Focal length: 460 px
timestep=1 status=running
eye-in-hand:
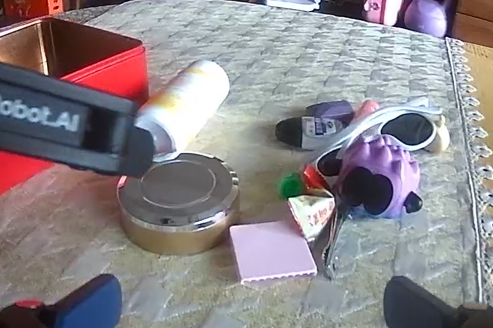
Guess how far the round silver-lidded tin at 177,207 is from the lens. 25.9 cm
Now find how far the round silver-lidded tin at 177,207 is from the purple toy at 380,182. 11.9 cm
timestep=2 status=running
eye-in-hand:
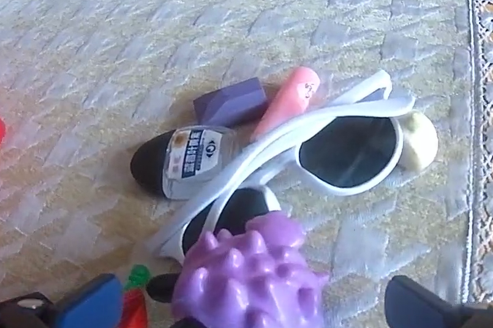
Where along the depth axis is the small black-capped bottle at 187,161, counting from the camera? 20.4 cm
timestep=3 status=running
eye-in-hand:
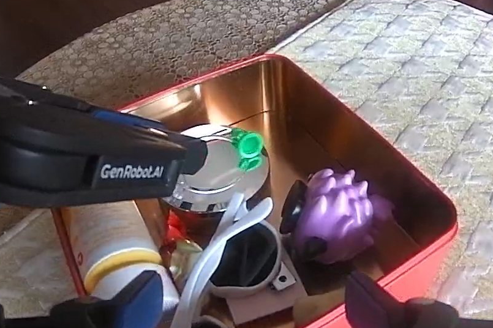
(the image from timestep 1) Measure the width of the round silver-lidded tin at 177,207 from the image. 6.9 cm
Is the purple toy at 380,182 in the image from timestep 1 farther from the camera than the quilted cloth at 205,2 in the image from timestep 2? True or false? false
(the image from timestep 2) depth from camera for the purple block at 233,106 22.4 cm
